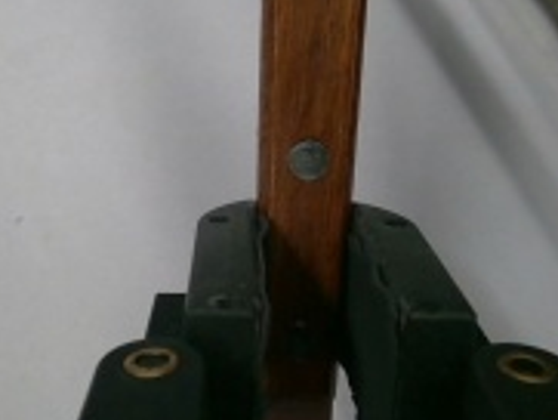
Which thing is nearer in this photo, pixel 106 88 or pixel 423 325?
pixel 423 325

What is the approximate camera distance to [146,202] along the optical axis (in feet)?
0.499

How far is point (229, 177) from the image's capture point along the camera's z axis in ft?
0.506

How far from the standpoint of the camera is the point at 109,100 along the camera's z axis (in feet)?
0.517

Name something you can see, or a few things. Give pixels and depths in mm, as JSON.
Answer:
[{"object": "riveted handle", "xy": [315, 23], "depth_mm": 77}]

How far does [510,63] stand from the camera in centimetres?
16.3

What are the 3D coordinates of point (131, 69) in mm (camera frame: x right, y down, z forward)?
(-36, -34, 160)

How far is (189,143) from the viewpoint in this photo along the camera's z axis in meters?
0.156

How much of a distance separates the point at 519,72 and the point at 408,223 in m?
0.088

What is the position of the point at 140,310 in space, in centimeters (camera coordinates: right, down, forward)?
(-3.1, 2.2, 14.6)

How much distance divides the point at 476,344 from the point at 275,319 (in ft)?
0.086

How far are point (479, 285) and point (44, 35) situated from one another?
0.387 ft

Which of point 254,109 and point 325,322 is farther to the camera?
point 254,109

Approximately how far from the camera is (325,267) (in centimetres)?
8.5

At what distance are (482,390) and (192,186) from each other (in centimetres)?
9.9

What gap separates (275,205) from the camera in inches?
3.27

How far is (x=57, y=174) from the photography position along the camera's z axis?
0.153m
